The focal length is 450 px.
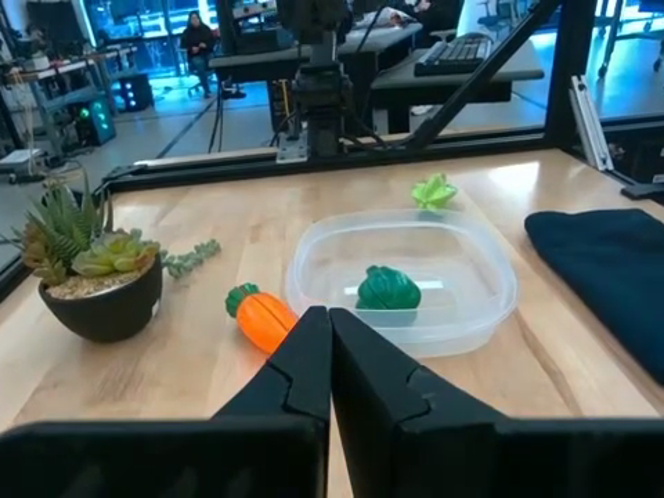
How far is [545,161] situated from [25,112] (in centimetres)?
447.1

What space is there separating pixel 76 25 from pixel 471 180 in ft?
15.79

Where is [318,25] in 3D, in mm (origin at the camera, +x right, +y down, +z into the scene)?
(-16, -247, 496)

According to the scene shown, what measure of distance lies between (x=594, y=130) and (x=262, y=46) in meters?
0.81

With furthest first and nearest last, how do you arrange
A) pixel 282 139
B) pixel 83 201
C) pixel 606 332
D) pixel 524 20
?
pixel 282 139
pixel 524 20
pixel 83 201
pixel 606 332

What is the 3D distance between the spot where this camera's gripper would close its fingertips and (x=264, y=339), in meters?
0.23

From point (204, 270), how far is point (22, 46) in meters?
4.29

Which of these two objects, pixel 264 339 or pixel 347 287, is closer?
pixel 264 339

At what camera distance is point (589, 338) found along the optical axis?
1.122 ft

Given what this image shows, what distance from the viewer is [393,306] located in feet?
1.09

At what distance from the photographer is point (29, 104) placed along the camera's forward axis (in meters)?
3.73

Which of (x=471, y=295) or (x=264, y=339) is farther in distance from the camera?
(x=471, y=295)

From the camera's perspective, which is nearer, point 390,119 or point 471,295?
point 471,295

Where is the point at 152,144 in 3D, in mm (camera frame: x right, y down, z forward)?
(-1664, -969, 4021)

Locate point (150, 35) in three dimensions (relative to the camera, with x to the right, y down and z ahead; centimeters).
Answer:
(-184.3, -216.5, 437.7)

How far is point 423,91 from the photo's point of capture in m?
1.03

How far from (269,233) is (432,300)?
231 mm

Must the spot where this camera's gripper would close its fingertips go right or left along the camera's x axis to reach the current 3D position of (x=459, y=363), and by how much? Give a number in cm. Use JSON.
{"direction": "right", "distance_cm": 9.0}

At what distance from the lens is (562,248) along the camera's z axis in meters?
0.44

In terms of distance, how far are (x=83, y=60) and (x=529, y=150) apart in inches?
181.23

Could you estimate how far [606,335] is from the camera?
344 mm

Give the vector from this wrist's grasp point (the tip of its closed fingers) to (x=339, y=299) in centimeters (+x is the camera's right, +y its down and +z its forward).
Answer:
(0.6, 2.5, 29.4)

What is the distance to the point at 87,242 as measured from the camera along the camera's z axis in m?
0.37

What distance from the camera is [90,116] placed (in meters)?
4.21

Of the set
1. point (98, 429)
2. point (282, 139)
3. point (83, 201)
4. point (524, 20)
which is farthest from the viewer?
point (282, 139)

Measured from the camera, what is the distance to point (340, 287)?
42.0cm

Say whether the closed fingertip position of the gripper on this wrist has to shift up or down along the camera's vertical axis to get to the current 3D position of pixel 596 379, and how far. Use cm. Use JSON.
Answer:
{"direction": "down", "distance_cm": 6.5}
